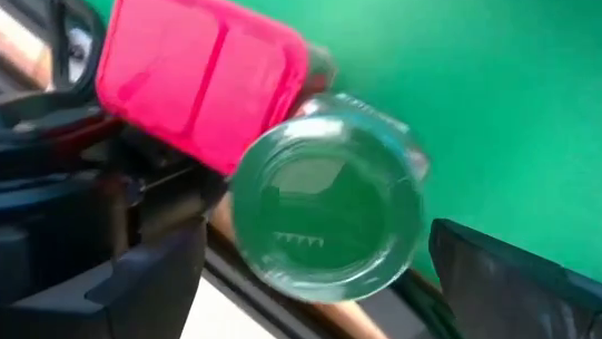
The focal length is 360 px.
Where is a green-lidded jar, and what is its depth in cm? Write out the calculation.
Pixel: (328, 209)
Endpoints: (244, 158), (416, 244)
Apparent size = sqrt((416 - 244)^2 + (244 - 158)^2) = 192 px
Actual size ≈ 5.0 cm
Distance from the camera = focal length * actual size / apparent size = 360 * 5.0 / 192 = 9.4 cm
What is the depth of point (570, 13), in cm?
14.7
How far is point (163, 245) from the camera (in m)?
0.083
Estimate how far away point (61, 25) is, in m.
0.181
